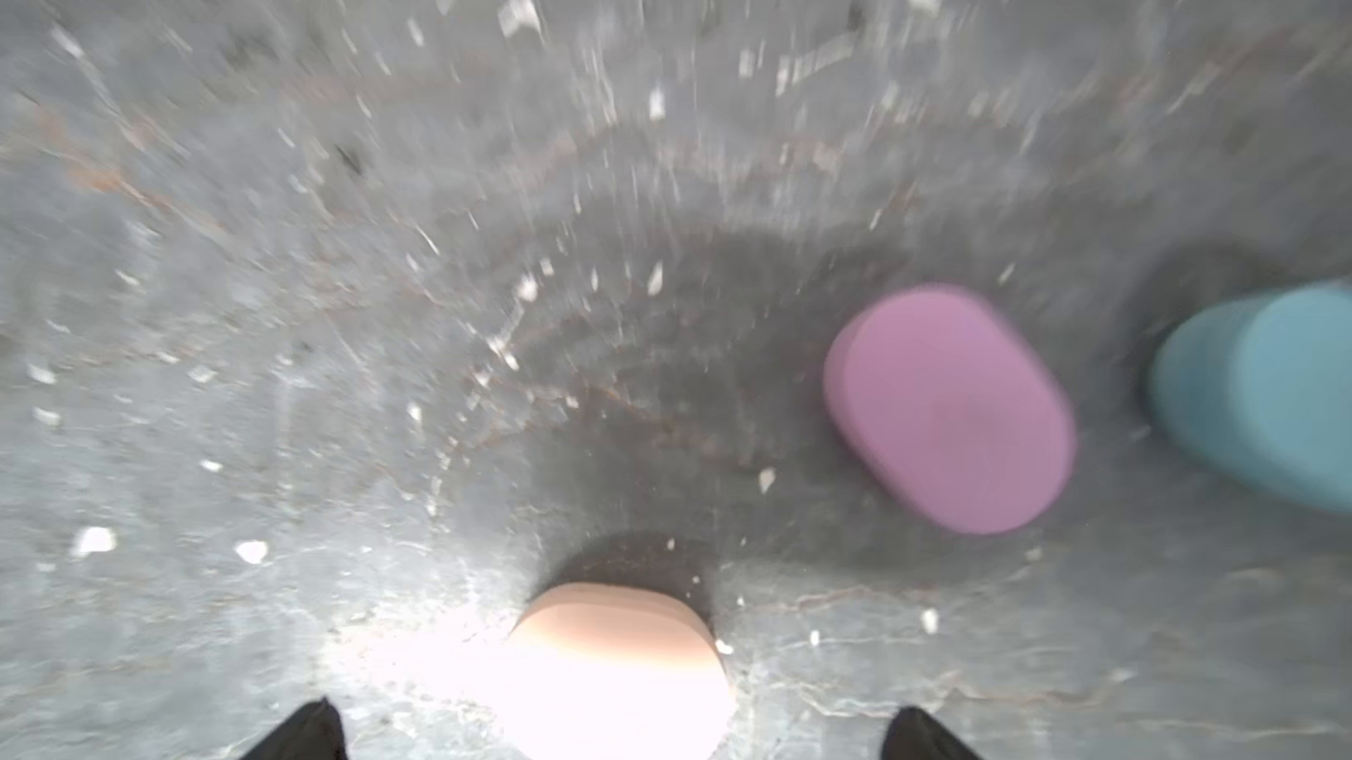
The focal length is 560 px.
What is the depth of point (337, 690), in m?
0.171
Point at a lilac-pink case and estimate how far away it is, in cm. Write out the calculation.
Position in the image: (944, 397)
Edges: (866, 310), (1040, 512)
Size in the image = sqrt((1040 - 866)**2 + (512 - 310)**2) = 267 px
Actual size ~ 6.1 cm
Depth = focal length * actual size / size in the image = 560 * 6.1 / 267 = 12.8 cm
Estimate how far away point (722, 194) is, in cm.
15.8
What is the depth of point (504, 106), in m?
0.161
